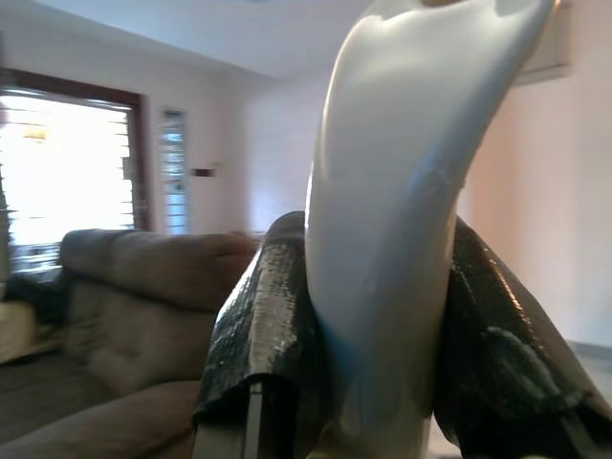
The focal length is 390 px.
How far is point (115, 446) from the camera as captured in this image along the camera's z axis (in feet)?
2.74

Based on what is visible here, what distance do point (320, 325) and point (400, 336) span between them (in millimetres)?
12

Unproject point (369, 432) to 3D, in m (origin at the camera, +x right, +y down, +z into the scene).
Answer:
(0.011, 0.034, 0.064)

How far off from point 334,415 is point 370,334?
1.7 cm

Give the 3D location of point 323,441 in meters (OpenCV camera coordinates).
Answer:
(0.003, 0.036, 0.066)

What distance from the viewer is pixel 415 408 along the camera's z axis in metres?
0.06

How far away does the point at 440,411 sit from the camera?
0.06 metres

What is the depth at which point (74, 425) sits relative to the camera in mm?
870

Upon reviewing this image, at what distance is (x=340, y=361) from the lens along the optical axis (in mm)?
60

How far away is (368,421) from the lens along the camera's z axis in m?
0.06

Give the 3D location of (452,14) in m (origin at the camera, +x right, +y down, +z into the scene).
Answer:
(0.023, -0.033, 0.061)

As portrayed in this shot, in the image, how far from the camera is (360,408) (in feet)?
0.20

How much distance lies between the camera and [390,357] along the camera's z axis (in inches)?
2.31

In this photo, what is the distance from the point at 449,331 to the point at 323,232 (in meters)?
0.03

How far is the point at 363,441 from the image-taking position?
65 mm

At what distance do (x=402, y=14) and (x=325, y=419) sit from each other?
6.6cm
